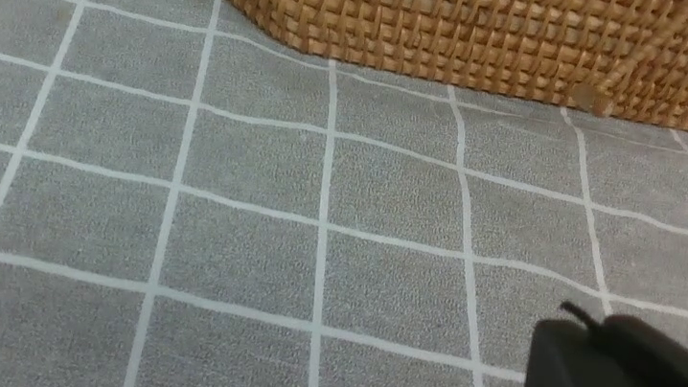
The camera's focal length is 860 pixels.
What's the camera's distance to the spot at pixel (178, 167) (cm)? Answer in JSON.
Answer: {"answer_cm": 26.7}
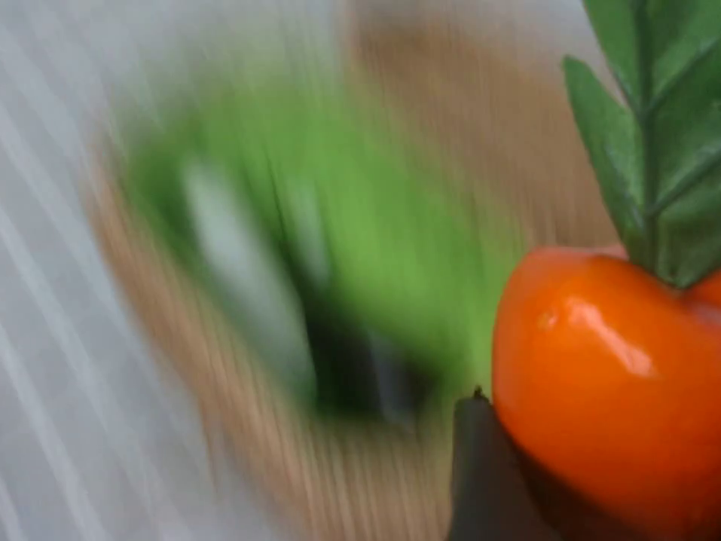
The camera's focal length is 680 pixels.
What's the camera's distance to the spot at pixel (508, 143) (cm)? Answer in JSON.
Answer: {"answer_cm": 48.4}
